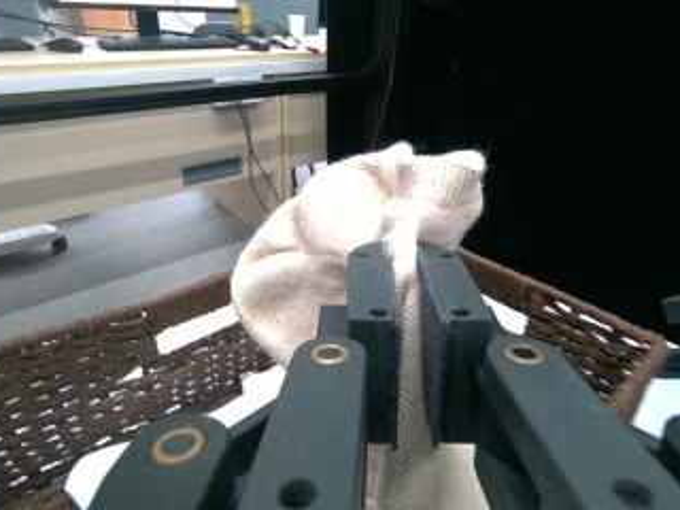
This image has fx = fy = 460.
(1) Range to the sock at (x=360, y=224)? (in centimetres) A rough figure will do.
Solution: Roughly 13 centimetres from the viewpoint.
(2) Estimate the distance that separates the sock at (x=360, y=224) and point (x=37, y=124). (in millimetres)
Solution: roughly 1417 millimetres
